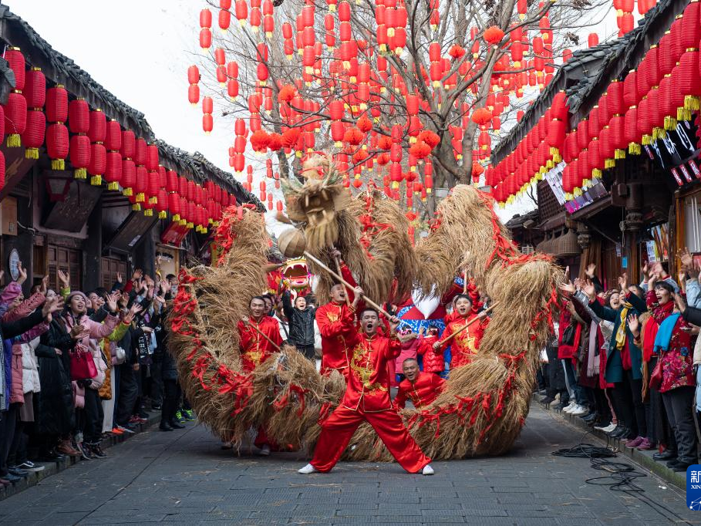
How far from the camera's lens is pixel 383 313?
9.63 meters

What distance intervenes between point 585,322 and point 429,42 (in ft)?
35.9

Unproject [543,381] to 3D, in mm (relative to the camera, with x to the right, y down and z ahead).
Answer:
(3511, 2156, 17301)

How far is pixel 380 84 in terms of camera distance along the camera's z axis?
2023 cm

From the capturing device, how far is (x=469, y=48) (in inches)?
751

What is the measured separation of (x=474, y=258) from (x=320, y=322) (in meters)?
2.23

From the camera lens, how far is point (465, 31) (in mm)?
21226

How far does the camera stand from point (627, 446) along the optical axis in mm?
10194

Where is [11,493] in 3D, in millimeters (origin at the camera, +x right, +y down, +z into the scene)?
(-2916, 1989, 8197)

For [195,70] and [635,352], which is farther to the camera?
[195,70]

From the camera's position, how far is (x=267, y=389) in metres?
9.79

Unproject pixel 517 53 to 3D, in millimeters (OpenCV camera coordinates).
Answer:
(2949, -3706, 16819)

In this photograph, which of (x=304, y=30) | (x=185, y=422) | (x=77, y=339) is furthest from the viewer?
(x=304, y=30)

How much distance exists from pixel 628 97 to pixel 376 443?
453cm

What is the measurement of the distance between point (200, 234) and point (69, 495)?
20002 mm

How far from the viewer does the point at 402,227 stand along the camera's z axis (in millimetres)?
10912

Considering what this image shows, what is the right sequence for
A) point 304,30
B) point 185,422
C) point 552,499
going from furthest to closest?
point 304,30
point 185,422
point 552,499

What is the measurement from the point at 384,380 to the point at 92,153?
5.00 meters

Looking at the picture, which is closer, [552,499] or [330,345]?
[552,499]

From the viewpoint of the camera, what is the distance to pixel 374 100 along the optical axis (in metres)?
23.3

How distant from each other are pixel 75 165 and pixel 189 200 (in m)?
6.69

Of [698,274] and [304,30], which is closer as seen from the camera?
[698,274]

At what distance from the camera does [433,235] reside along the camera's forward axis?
38.3 ft
